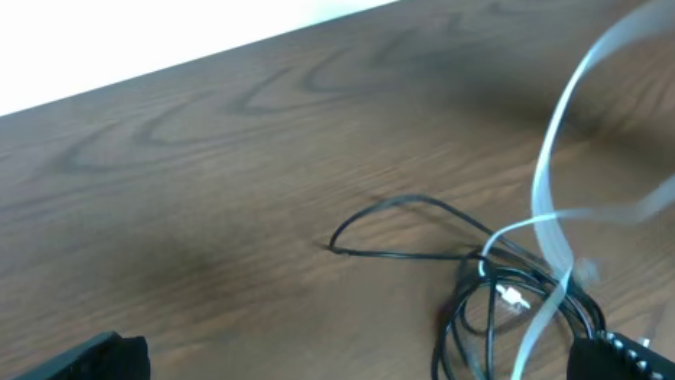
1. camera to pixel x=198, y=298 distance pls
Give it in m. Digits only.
0.438
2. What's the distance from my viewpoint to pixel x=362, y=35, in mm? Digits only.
662
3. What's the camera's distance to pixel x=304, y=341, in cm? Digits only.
41.9
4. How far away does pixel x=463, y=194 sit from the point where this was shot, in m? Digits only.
0.516
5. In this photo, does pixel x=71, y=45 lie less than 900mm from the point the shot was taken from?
Yep
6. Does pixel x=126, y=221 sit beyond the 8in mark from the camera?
Yep
